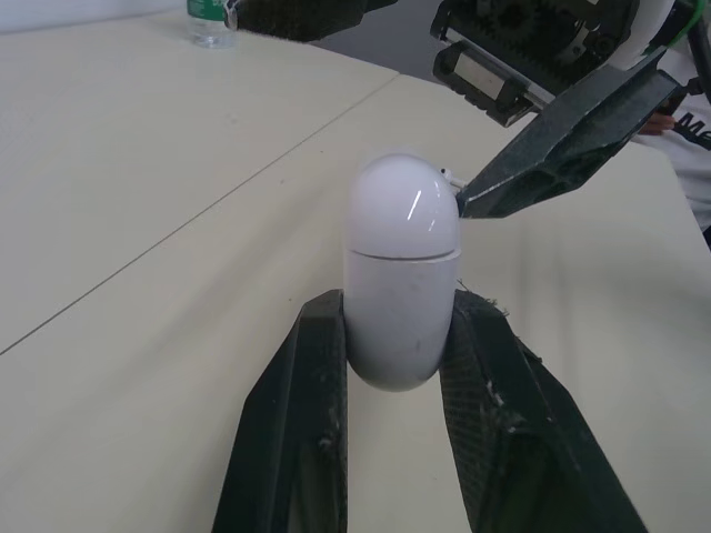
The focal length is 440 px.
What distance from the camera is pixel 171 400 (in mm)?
202

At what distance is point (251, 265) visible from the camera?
28.2 cm

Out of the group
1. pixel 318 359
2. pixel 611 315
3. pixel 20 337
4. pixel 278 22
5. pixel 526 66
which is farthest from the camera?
pixel 611 315

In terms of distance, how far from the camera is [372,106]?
1.817 ft

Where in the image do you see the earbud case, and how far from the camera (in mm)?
(400, 312), 74 mm

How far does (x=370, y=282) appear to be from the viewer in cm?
7.4

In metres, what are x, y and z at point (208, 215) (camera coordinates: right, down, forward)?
(-0.107, -0.037, 0.314)

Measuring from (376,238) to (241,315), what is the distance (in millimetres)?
192

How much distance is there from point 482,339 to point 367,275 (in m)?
0.021

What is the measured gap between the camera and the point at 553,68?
12.9 cm

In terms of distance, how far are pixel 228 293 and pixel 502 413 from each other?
0.221 m

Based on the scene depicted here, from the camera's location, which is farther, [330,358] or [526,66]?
[526,66]

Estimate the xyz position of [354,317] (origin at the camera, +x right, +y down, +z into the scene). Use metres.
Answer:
(0.000, 0.009, 0.078)

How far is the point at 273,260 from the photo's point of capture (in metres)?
0.290

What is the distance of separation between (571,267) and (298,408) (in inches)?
13.51

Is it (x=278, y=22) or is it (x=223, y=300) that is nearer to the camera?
(x=278, y=22)

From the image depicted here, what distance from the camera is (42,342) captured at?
21.2 centimetres

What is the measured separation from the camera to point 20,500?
160 millimetres
